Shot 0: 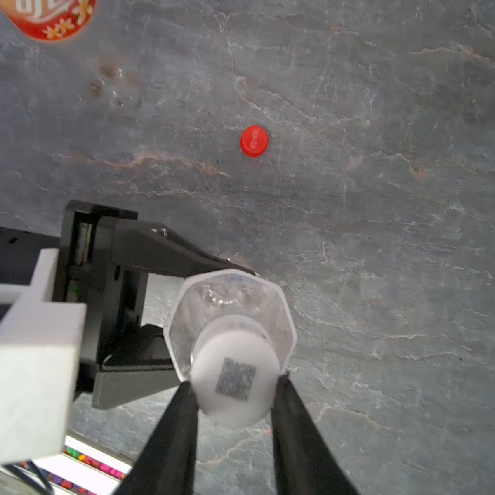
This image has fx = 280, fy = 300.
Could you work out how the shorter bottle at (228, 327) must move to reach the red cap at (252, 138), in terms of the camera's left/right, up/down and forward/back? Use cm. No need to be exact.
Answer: 2 cm right, 13 cm up and 20 cm forward
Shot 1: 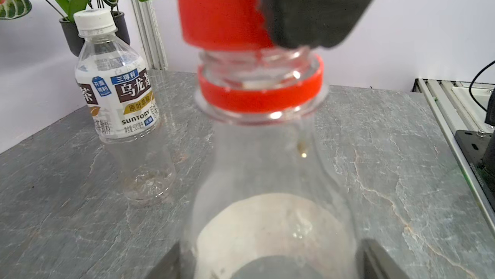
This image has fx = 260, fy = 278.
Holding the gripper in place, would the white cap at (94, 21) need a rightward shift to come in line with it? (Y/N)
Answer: Y
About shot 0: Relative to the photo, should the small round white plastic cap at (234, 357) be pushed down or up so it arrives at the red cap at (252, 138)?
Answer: Up
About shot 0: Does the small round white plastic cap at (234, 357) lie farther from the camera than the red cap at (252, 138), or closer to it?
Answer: Closer
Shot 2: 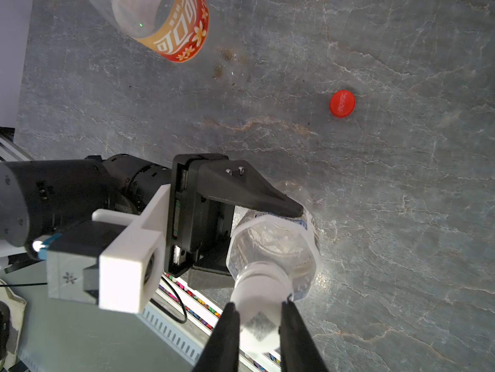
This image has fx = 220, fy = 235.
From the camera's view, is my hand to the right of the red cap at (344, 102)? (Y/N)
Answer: N
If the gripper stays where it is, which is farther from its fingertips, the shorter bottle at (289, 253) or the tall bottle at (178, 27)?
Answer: The tall bottle
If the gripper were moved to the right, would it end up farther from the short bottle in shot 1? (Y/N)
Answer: Y
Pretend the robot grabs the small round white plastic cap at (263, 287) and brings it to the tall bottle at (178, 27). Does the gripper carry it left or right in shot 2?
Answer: Left
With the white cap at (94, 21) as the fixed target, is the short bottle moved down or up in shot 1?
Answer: Up
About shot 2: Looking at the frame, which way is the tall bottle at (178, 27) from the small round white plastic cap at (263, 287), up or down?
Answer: Up
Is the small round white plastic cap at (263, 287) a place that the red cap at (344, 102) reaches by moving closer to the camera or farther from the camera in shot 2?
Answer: Closer
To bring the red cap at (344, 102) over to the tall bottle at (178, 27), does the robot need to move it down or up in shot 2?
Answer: Up
